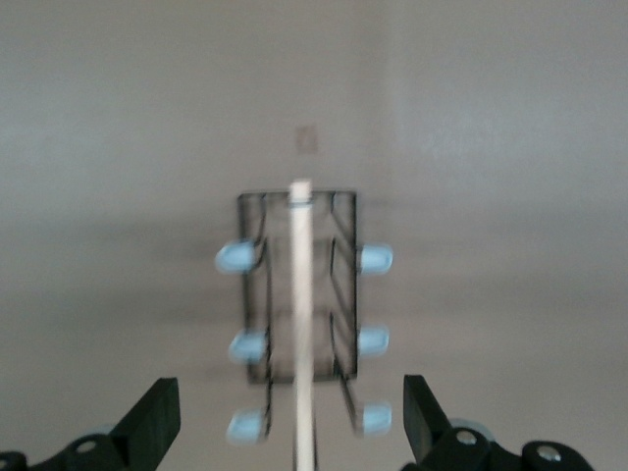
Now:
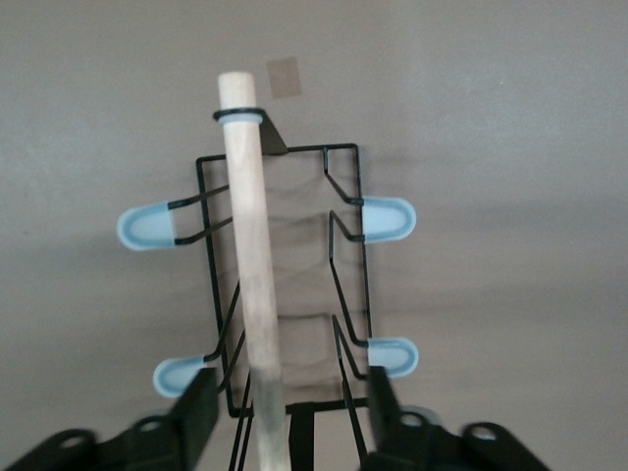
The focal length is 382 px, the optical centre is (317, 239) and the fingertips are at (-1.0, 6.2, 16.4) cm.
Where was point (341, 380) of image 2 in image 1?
[333, 359]
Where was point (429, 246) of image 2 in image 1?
[400, 266]
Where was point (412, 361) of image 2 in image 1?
[384, 348]
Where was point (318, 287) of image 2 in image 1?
[320, 292]
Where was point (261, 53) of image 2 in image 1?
[290, 122]
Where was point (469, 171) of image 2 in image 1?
[432, 214]
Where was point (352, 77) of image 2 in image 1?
[354, 143]
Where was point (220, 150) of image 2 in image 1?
[256, 191]
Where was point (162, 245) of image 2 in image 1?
[240, 269]
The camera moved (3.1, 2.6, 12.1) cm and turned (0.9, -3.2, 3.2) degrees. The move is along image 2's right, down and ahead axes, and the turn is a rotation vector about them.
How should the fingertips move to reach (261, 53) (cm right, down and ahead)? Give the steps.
Match in image 1: (290, 122)
Lens distortion: small
Corrected for the turn = (290, 122) rotated by (-0.9, 3.2, -3.2) degrees = (305, 130)
Disparity in y = 130 − 53 = 77 px
Pixels from centre = 130 − 239 = -109 px
Depth = (focal length × move down − pixels from centre × move ahead) / disparity = (382 × 2.6 − (-109) × 12.1) / 77 = (993.2 − (-1318.9)) / 77 = 2312.1 / 77 = 30.0 cm
Right of the camera ≈ -4.4 cm
Down from the camera ≈ -14.8 cm
Offset = (right, down, depth) − fingertips = (-4.4, -14.8, 30.0) − (-1.0, 6.2, 16.4) = (-3.4, -21.0, 13.6) cm
Would closing now pinch that exact spot? no
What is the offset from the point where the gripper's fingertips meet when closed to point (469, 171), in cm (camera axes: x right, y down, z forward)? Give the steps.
Match in image 1: (432, 214)
Lens distortion: small
Corrected for the turn = (432, 214) rotated by (-0.9, 3.2, -3.2) degrees = (454, 213)
Disparity in y = 213 − 171 = 42 px
Pixels from centre = 213 − 239 = -26 px
Depth = (focal length × move down − pixels from centre × move ahead) / disparity = (382 × 2.6 − (-26) × 12.1) / 42 = (993.2 − (-314.6)) / 42 = 1307.8 / 42 = 31.1 cm
Right of the camera = (x − centre x) × depth / focal length = (469 − 317) × 31.1 / 382 = 12.4 cm
Down from the camera = (y − centre y) × depth / focal length = (171 − 239) × 31.1 / 382 = -5.5 cm
Offset = (right, down, depth) − fingertips = (12.4, -5.5, 31.1) − (-1.0, 6.2, 16.4) = (13.4, -11.7, 14.7) cm
Would closing now pinch that exact spot? no
